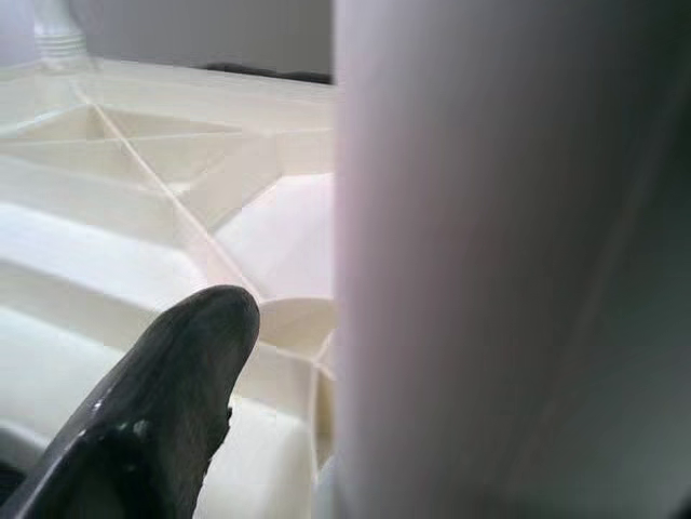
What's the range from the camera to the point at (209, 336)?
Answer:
around 7.5 cm
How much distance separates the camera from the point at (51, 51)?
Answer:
around 41.9 cm
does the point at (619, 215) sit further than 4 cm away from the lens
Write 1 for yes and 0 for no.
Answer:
1
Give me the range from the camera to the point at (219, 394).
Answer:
around 7.4 cm
